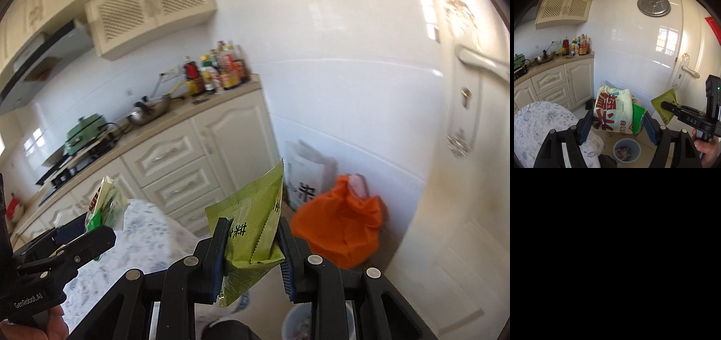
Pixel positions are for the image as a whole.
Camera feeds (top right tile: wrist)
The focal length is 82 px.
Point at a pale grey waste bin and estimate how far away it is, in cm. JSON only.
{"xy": [627, 150], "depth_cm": 69.9}
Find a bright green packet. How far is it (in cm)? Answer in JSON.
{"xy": [638, 119], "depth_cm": 10.9}
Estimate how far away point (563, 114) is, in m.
0.280
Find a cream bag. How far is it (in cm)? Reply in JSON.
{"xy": [612, 109], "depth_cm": 11.8}
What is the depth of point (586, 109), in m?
1.194
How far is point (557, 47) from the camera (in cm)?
88.0
